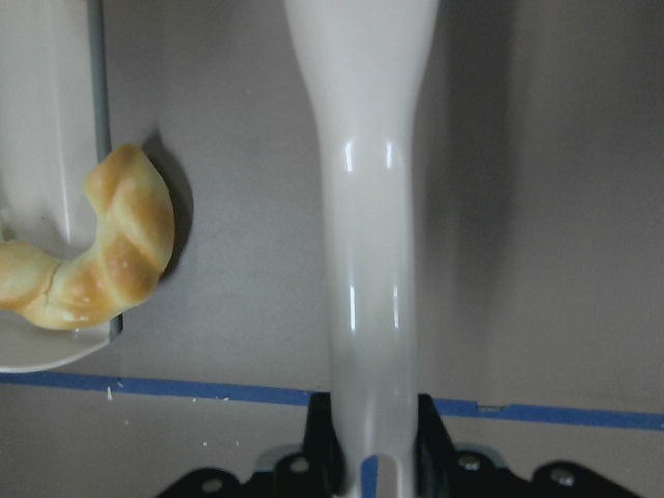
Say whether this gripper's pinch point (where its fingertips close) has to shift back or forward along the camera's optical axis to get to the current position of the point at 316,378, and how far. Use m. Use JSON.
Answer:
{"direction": "forward", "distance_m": 0.096}

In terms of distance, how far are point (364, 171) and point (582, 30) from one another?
0.15 metres

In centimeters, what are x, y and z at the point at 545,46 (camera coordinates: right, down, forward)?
(8.9, -8.6, 20.1)

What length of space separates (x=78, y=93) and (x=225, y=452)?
20.4 centimetres

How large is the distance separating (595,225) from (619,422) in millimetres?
107

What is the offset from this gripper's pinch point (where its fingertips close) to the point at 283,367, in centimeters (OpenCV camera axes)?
(-3.9, 0.4, 9.6)

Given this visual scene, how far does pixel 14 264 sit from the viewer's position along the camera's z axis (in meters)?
0.22

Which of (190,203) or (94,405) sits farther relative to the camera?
(94,405)

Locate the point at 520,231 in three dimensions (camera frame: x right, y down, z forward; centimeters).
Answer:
(8.7, -0.9, 22.4)

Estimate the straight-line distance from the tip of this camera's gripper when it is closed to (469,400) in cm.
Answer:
11.0

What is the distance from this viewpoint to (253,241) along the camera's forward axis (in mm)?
239

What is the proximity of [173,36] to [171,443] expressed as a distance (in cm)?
21.7

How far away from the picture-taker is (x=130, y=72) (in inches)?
8.75

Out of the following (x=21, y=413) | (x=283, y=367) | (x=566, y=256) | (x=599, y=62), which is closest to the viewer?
(x=599, y=62)

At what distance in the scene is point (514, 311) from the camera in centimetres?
23.5

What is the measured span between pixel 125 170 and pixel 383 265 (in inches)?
5.95

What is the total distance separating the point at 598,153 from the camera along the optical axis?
0.21 metres

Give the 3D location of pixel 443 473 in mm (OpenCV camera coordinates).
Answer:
(26, 52, 113)

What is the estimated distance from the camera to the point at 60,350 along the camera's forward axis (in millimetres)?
237

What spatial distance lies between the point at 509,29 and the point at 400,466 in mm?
176

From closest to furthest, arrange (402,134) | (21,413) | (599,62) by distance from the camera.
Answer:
(402,134) < (599,62) < (21,413)

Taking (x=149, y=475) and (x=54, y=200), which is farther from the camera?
(x=149, y=475)

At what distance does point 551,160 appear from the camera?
21.3 centimetres

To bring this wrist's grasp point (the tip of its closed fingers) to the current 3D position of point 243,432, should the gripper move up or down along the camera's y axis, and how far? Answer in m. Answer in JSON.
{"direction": "down", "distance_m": 0.044}

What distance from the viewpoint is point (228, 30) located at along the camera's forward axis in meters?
0.21

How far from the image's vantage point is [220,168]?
231 millimetres

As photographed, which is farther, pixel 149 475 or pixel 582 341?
pixel 149 475
